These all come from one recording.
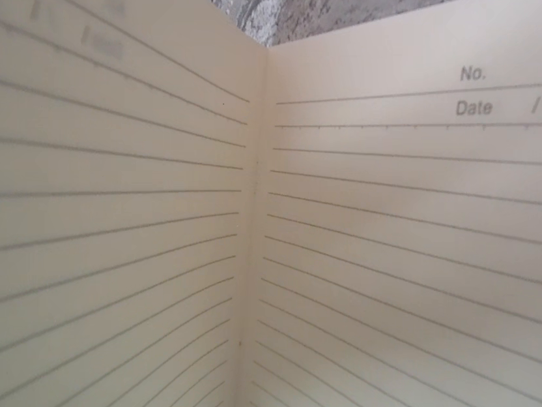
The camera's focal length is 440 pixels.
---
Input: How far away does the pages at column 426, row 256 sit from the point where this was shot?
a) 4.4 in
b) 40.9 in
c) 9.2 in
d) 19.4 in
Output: a)
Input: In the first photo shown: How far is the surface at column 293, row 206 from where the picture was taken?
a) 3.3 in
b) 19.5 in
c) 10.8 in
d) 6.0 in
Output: d)
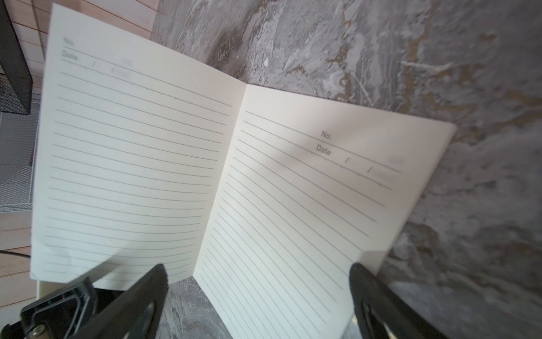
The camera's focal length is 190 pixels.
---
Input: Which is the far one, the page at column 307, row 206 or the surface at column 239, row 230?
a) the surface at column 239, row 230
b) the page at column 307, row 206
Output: a)
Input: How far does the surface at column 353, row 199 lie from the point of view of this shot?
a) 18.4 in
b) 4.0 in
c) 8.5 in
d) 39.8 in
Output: b)
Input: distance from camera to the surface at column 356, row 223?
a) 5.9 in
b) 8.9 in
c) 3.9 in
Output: c)
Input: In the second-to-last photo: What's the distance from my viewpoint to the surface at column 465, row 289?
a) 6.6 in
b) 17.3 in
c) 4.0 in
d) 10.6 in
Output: c)
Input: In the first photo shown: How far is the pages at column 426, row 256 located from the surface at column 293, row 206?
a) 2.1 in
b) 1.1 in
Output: a)
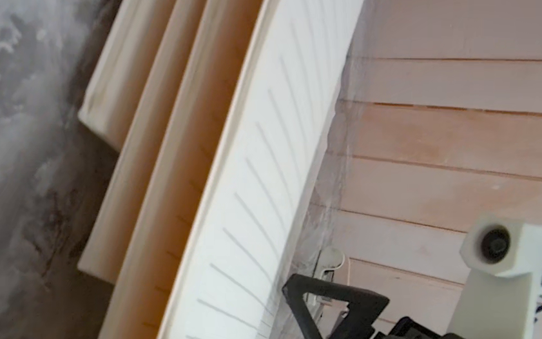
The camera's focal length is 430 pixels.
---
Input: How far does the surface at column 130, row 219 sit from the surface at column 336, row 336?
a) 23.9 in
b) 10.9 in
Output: b)
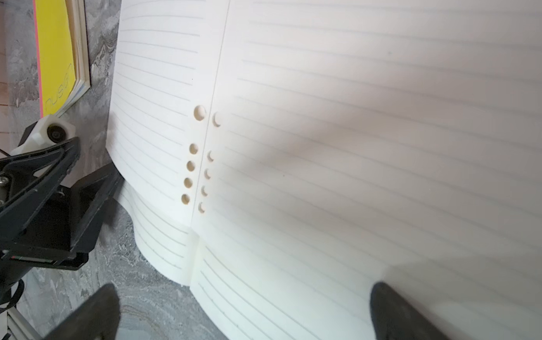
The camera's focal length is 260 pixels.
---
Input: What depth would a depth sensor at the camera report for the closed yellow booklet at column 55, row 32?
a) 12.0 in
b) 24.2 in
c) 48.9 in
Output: a)
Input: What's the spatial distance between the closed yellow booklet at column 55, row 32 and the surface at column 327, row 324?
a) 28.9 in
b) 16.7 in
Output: b)
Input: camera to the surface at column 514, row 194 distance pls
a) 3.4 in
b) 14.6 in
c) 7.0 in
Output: a)
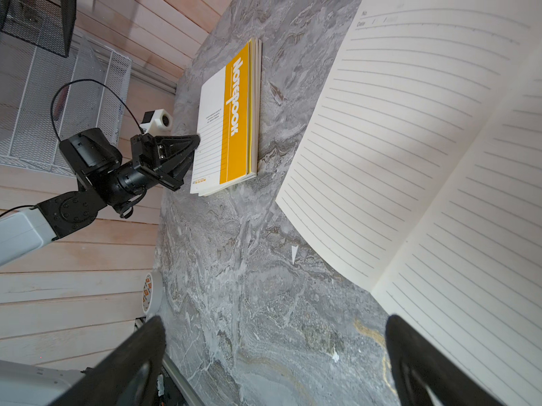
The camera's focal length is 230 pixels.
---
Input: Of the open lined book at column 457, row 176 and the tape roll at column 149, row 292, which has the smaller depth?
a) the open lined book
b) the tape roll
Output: a)
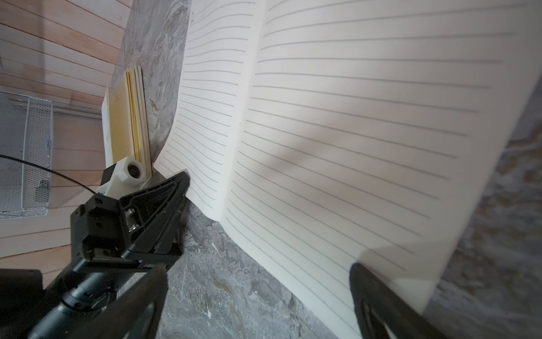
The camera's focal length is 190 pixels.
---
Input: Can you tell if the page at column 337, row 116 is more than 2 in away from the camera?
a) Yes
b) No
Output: a)
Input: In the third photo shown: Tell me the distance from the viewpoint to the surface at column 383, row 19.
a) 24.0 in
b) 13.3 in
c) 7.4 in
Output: a)
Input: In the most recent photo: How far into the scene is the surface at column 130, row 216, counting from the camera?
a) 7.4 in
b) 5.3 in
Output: a)
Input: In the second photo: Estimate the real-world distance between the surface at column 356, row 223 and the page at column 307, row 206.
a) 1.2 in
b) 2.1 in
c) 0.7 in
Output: a)
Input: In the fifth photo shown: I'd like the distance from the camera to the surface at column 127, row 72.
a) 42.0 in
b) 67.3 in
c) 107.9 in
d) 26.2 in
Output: d)
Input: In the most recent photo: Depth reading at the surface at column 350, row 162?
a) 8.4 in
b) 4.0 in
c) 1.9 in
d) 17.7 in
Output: b)
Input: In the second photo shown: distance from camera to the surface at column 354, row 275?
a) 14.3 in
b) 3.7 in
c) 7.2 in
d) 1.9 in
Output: b)
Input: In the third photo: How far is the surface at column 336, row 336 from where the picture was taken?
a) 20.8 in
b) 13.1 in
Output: b)
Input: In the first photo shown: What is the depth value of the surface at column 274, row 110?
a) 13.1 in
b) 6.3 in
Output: b)
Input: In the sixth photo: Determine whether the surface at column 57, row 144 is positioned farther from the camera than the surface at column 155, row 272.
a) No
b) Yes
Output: b)
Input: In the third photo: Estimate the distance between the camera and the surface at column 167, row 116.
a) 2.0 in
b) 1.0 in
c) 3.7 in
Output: c)
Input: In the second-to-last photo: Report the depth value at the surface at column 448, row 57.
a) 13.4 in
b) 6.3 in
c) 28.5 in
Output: b)
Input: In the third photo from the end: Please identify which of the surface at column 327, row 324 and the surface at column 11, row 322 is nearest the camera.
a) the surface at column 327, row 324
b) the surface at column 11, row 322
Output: a)
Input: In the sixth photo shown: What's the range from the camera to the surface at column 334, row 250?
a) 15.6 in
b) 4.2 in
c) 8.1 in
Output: b)
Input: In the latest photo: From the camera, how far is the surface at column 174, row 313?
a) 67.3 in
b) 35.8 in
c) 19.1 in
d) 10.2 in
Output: d)
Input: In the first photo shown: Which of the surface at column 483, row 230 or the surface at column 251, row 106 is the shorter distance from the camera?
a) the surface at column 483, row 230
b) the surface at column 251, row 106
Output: a)
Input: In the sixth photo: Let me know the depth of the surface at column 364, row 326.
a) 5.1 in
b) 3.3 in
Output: b)
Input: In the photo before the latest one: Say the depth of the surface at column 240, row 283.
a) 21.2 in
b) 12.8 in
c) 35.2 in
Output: b)
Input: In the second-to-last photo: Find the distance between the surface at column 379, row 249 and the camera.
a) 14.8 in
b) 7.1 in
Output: b)
